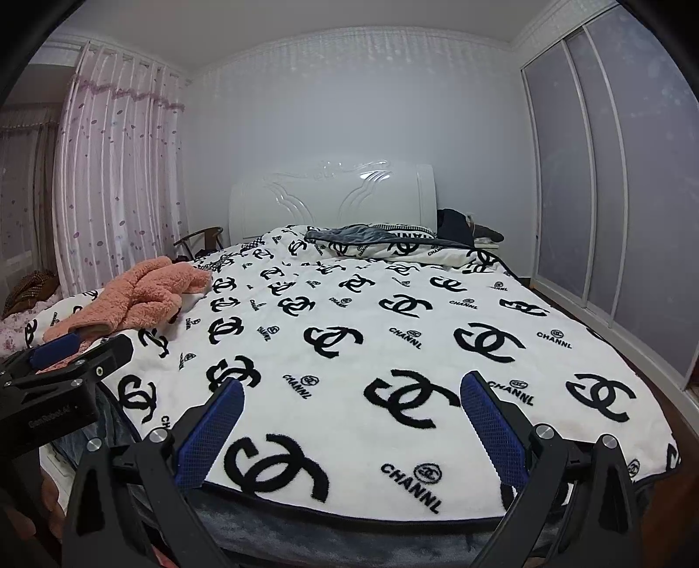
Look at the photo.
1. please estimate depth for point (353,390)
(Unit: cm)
I'd say 34 centimetres.
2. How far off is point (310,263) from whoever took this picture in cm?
Looks like 110 centimetres.
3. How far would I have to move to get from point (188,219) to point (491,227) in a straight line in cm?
Estimated: 293 centimetres.
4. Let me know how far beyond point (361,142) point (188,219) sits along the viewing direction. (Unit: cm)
Point (188,219) sits 30 centimetres further back.
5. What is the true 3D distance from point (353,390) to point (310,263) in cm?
approx 83 centimetres
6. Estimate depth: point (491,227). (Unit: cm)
212 centimetres.
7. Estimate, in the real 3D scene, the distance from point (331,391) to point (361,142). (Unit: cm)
It comes to 221 centimetres.
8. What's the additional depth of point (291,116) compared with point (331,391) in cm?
158 centimetres farther.
